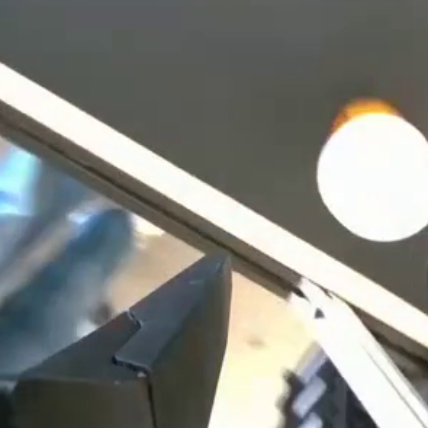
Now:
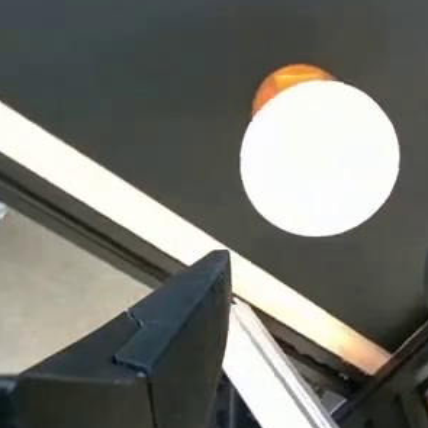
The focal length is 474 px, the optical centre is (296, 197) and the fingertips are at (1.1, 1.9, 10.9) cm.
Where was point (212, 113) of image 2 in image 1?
[301, 140]
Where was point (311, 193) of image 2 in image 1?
[377, 205]
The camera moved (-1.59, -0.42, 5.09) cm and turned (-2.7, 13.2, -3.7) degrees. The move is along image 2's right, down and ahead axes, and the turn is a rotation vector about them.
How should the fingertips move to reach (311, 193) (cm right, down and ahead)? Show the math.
In image 1: (377, 205)
Lens distortion: small
Corrected for the turn = (377, 205) rotated by (2.7, -13.2, 3.7) degrees = (267, 184)
Disparity in x = 267 − 311 = -44 px
Pixels from centre = 267 − 296 = -29 px
Depth = (focal length × move right − pixels from centre × move ahead) ÷ disparity = (474 × (-1.59) − (-29) × 5.09) ÷ (-44) = (-753.66 − (-147.61)) ÷ (-44) = -606.05 ÷ (-44) = 13.8 cm
Right of the camera = (x − centre x) × depth ÷ focal length = (311 − 296) × 13.8 ÷ 474 = 0.4 cm
Down from the camera = (y − centre y) × depth ÷ focal length = (193 − 197) × 13.8 ÷ 474 = -0.1 cm
From the fingertips = (right, down, depth) − fingertips = (0.4, -0.1, 13.8) − (1.1, 1.9, 10.9) = (-0.7, -2.0, 2.9) cm
If I closed now, would that point be between the fingertips? no
